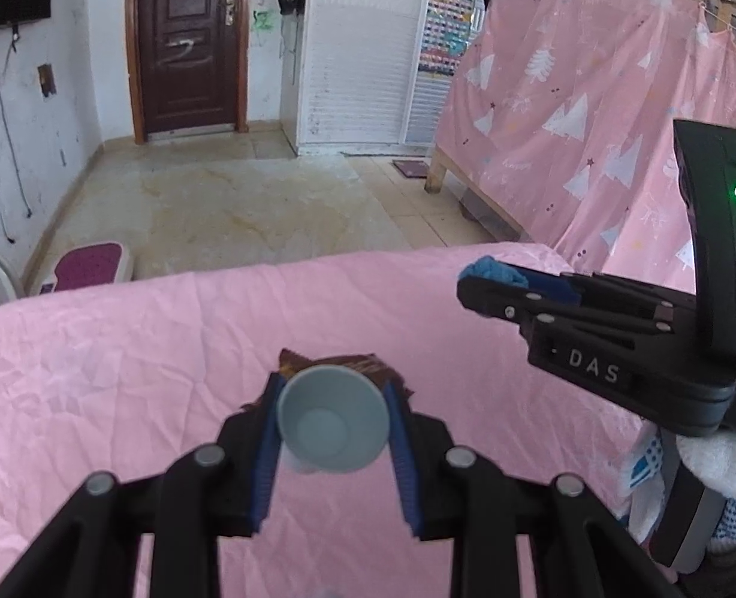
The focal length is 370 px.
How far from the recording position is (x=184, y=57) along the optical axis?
1991 mm

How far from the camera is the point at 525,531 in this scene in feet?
0.211

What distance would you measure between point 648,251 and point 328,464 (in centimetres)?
135.4

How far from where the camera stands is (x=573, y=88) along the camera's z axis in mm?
1168

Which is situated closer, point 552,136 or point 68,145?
point 552,136

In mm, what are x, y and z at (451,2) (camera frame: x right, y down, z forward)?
(615, -1982, 1841)

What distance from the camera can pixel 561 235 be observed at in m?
1.302

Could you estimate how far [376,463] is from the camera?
7.64 inches

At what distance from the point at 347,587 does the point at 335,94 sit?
2.424m

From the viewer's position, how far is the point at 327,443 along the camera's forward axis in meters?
0.100

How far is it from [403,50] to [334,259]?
230.8 cm

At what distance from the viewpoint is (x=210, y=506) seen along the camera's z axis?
6.2cm

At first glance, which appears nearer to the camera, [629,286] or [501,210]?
[629,286]

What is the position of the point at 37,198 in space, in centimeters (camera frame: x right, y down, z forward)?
(-154.0, -49.0, 116.8)

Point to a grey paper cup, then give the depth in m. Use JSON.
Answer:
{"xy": [331, 428], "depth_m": 0.102}

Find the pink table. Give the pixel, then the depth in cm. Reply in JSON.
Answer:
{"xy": [118, 378], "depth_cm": 19.5}

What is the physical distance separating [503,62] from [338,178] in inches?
45.60

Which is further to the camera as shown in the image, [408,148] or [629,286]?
[408,148]

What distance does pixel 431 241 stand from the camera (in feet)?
5.783
